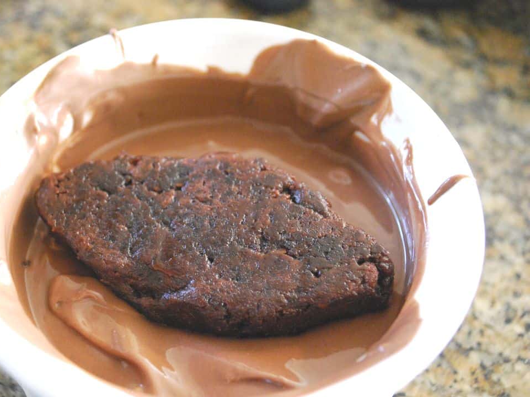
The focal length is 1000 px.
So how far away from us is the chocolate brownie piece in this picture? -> 190 mm.
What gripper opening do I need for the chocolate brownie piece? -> 34 mm.
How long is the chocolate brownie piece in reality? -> 70 mm.
